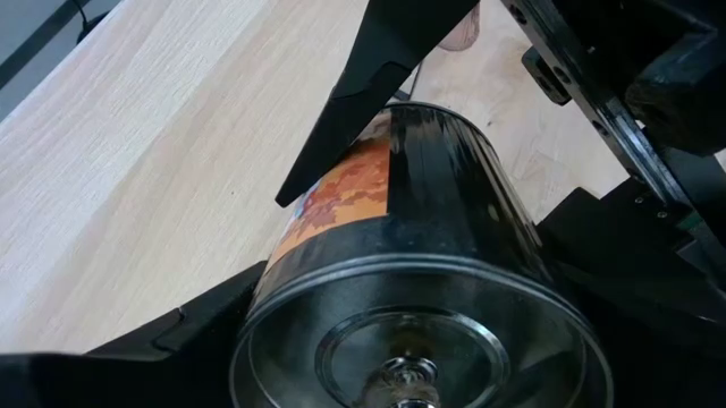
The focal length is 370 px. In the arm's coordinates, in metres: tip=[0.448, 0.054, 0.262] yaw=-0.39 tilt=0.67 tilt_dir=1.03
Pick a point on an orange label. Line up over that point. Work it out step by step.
Orange label: at (339, 194)
Spot straight below the gripper: (399, 272)
Offset right in the picture ~ -0.019 m
Offset up in the picture ~ 0.017 m
Picture right, in the arm's axes = (cos(yaw), sin(yaw)) = (cos(-0.39), sin(-0.39)) = (0.925, -0.380)
Picture up, in the arm's axes = (-sin(yaw), cos(yaw)) = (0.380, 0.925)
Move = offset right * picture right + offset up * picture up = -0.019 * (0.925, -0.380) + 0.017 * (0.380, 0.925) = (-0.011, 0.023) m
New position = tip + move = (0.448, 0.054) + (-0.011, 0.023) = (0.437, 0.077) m
Distance to move = sqrt((-0.011)**2 + 0.023**2) = 0.025 m
Lined up to begin with (within 0.02 m)? 0.025 >= 0.02, so no
